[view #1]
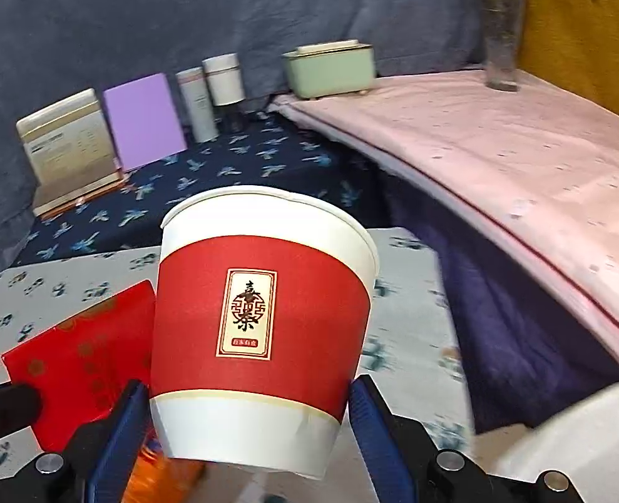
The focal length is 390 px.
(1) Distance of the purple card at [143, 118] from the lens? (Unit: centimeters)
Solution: 84.2 cm
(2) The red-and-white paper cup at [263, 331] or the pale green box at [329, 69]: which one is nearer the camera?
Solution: the red-and-white paper cup
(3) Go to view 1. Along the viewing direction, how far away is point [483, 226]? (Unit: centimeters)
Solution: 38.2 cm
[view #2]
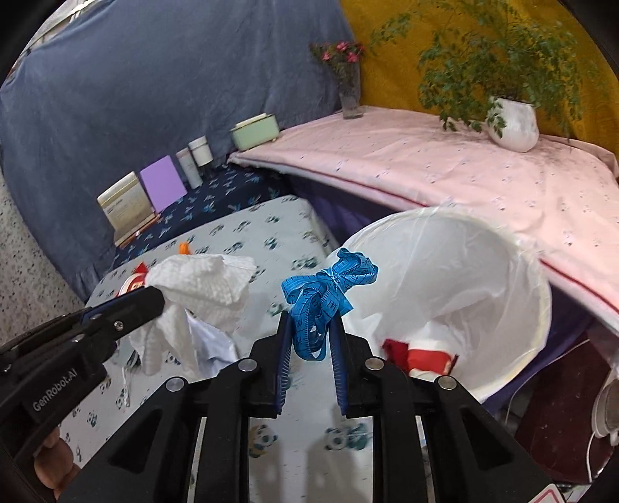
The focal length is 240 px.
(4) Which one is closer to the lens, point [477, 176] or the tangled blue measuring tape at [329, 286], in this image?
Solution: the tangled blue measuring tape at [329, 286]
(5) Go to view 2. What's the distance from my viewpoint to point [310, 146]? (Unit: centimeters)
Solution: 69.2 cm
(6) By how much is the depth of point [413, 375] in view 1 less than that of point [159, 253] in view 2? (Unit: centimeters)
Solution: 23.1 cm
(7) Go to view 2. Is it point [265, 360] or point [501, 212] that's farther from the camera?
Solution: point [501, 212]
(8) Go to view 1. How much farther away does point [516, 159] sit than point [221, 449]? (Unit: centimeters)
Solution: 40.0 cm
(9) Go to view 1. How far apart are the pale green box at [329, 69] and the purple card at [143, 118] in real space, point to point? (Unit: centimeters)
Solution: 45.3 cm
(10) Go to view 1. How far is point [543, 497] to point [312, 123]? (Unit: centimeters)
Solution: 75.2 cm
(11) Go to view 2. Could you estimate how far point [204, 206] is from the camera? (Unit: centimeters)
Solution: 73.9 cm
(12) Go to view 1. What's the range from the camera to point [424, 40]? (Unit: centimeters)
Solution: 95.4 cm
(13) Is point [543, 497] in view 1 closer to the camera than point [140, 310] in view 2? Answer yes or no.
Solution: yes
